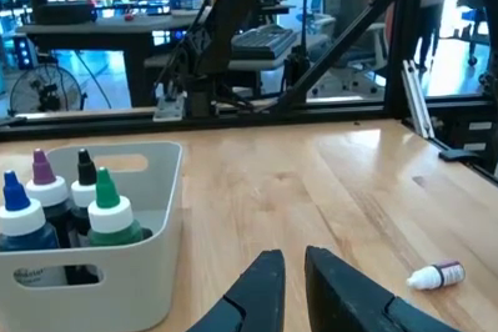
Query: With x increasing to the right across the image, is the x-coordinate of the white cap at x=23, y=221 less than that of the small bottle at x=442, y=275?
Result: yes
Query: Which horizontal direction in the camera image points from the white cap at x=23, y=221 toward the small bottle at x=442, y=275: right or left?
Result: right
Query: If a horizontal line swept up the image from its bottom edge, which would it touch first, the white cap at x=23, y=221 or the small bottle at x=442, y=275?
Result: the small bottle
